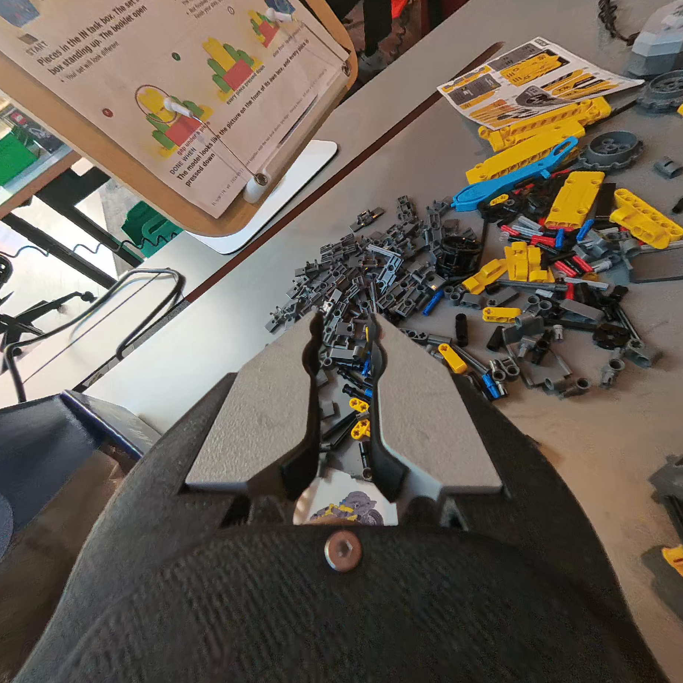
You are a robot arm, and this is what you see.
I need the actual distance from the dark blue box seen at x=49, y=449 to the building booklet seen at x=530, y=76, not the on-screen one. About 54.3 centimeters, straight-line.
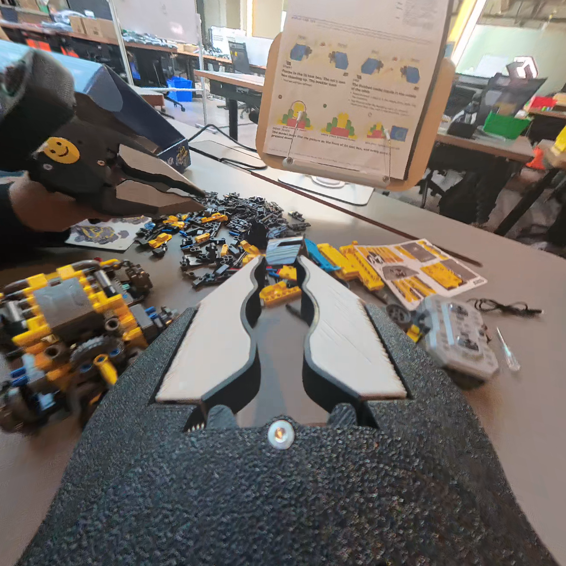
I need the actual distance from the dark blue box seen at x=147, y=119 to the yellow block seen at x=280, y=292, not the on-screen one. About 39.0 centimeters, straight-line.
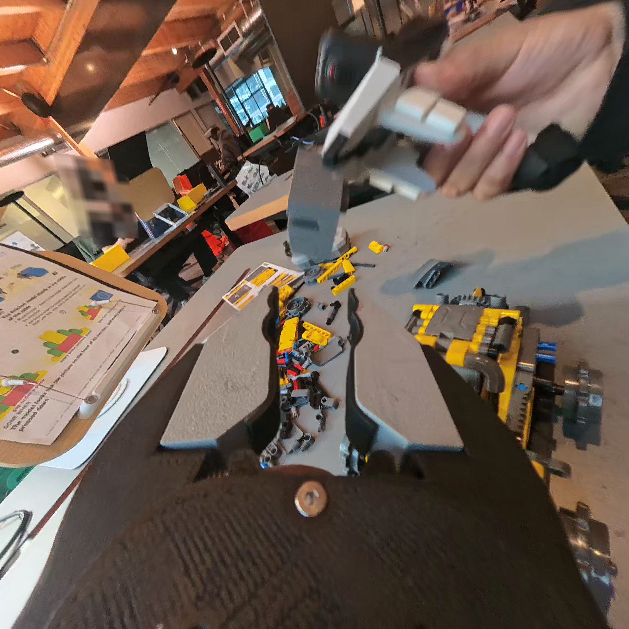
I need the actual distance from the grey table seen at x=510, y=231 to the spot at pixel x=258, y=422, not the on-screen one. About 36.0 centimeters, straight-line.
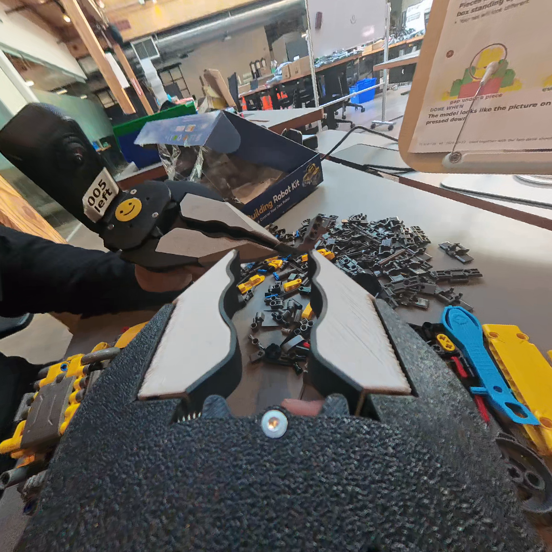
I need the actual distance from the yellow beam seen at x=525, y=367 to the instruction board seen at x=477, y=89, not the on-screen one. About 29.1 centimeters, straight-line.
